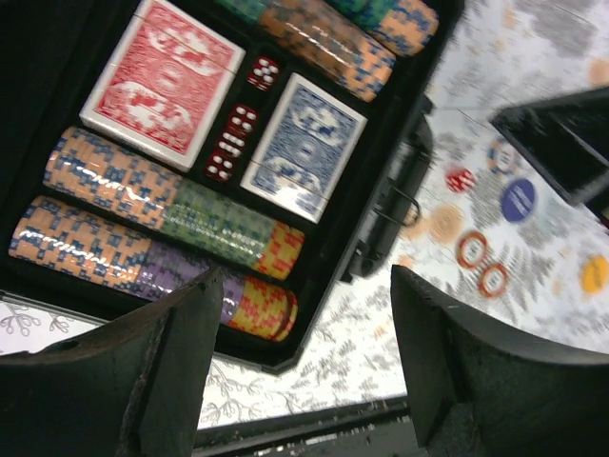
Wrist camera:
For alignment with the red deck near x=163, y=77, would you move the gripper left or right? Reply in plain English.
I'd say left.

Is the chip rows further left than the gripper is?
yes

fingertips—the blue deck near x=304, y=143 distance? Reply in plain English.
Estimated at 15.1 cm.

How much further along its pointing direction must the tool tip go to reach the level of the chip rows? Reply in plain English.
Looks like 7.9 cm.

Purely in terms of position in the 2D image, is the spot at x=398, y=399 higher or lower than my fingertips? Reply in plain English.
In the 2D image, the spot at x=398, y=399 appears lower than the fingertips.

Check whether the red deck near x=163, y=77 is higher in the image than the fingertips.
Yes.

